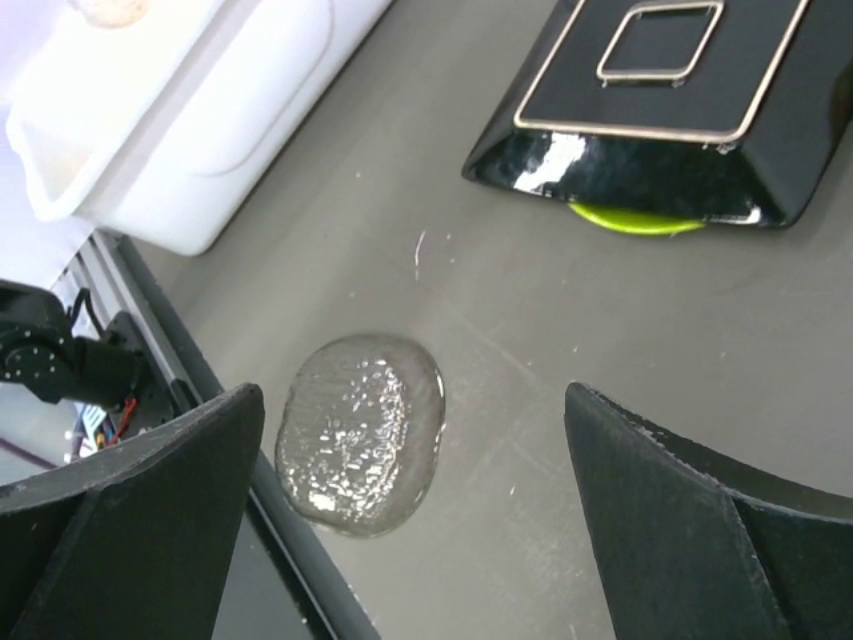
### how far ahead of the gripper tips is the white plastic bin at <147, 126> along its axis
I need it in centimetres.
It's 32.2cm.

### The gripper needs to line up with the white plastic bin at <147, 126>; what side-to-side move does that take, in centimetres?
From here, 22.6cm to the left.

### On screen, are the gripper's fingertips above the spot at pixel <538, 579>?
Yes.

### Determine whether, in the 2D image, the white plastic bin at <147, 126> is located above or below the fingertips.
In the 2D image, the white plastic bin at <147, 126> is above the fingertips.

